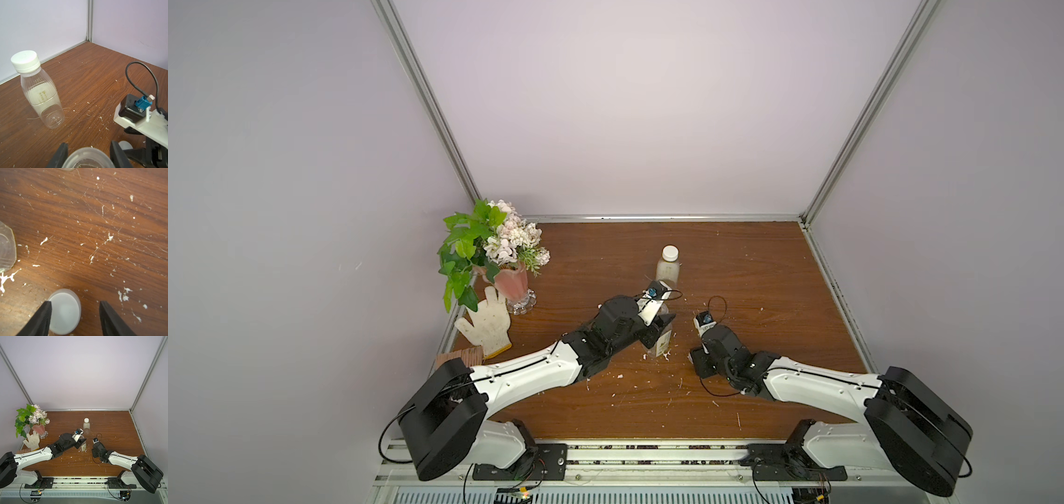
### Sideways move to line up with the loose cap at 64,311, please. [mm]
7 millimeters left.

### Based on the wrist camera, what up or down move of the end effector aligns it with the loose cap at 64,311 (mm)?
4 millimeters down.

